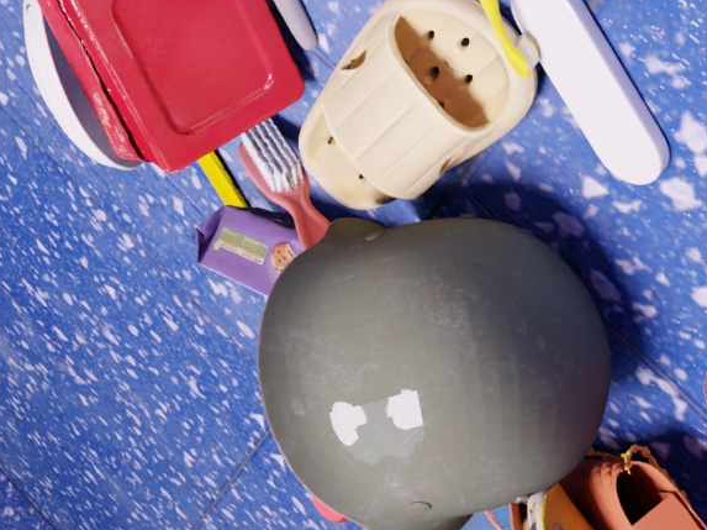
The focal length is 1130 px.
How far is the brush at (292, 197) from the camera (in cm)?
83.5
